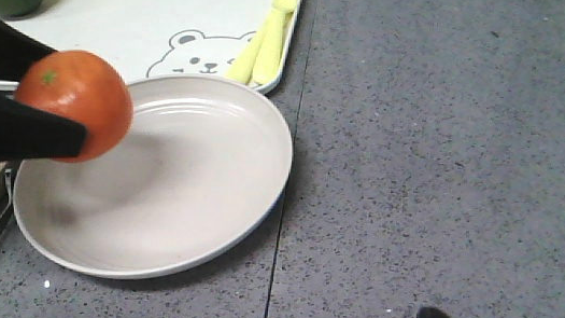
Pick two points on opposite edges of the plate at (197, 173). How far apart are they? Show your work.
Real size ≈ 19.1 cm
Edges: (51, 259), (269, 102)
Size in pixels = √((269 − 51)² + (259 − 102)²) = 269 px
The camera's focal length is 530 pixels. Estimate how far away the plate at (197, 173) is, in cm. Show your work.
Depth = focal length × real size ÷ size in pixels = 530 × 19.1 ÷ 269 = 37.6 cm
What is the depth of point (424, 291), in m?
0.32
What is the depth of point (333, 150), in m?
0.41
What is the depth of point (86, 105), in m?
0.31
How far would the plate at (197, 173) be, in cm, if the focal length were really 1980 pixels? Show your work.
Depth = focal length × real size ÷ size in pixels = 1980 × 19.1 ÷ 269 = 140.6 cm
